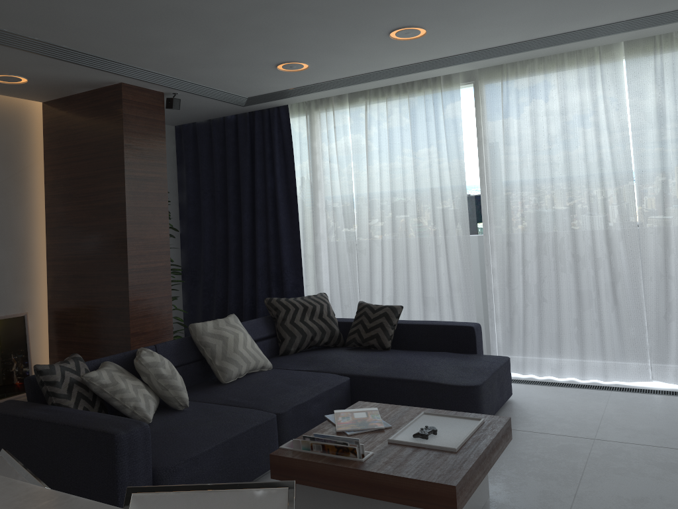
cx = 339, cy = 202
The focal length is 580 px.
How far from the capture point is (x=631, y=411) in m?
3.74

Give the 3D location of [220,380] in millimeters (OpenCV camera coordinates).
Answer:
(-755, 1133, 3717)

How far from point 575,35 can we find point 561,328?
221 cm

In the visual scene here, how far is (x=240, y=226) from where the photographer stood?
245 inches

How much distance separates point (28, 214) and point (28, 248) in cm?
30

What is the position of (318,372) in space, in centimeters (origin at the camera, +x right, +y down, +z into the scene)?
(-14, 116, 401)

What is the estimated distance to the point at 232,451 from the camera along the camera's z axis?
2785mm

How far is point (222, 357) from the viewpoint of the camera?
3.78m

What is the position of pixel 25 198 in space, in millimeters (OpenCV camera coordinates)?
(-2776, -33, 5178)

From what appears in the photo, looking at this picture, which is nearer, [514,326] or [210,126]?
[514,326]

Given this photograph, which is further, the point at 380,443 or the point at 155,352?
the point at 155,352

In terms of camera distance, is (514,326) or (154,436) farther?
(514,326)

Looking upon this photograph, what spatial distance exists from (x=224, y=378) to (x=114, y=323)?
4.91ft

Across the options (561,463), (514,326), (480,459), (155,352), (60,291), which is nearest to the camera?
(480,459)

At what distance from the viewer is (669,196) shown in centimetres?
424

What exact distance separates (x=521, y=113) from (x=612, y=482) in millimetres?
2901

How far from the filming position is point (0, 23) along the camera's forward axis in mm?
3383

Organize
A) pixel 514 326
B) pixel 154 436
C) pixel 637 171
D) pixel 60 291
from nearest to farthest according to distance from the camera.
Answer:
pixel 154 436 < pixel 637 171 < pixel 514 326 < pixel 60 291

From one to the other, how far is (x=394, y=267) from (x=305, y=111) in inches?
71.9

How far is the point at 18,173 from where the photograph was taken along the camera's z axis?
5.14 metres

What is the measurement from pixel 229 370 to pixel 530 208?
2.69 m

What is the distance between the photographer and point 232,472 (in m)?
2.78

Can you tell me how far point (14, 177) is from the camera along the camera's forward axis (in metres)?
5.11
